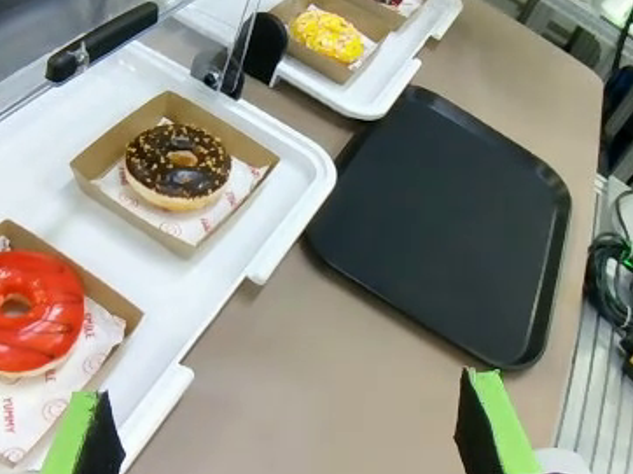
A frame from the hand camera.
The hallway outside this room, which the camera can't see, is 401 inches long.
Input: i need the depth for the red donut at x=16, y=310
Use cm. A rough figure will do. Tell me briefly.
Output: Looks like 40 cm.
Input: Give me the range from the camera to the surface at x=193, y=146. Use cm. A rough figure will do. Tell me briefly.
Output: 56 cm or so.
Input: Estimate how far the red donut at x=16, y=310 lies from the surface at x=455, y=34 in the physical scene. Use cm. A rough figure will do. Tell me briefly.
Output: approx 78 cm
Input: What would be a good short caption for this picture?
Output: Donuts on display beside an empty tray
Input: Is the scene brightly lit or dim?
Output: Brightly lit
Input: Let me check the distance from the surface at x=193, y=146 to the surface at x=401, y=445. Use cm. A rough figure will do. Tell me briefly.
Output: Close to 31 cm.
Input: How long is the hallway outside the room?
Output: The hallway is 401 inches long.
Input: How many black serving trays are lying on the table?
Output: One
